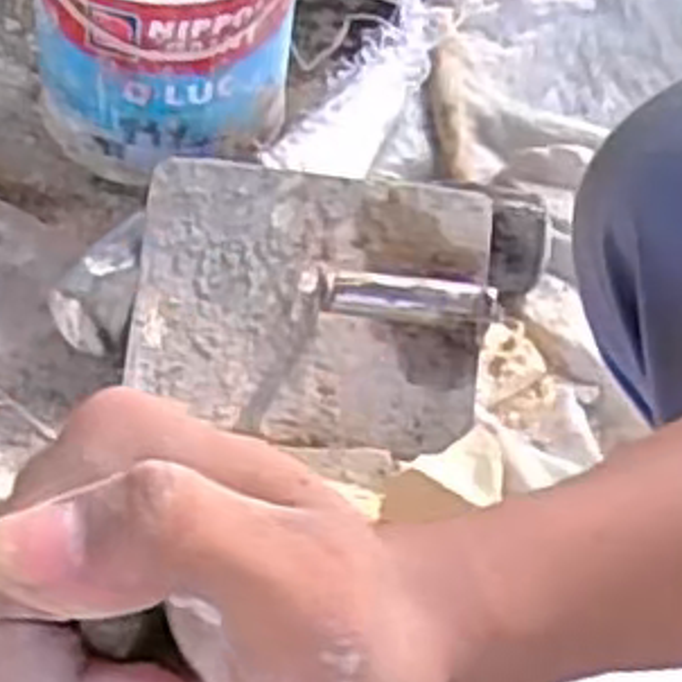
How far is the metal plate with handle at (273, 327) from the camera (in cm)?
74.9
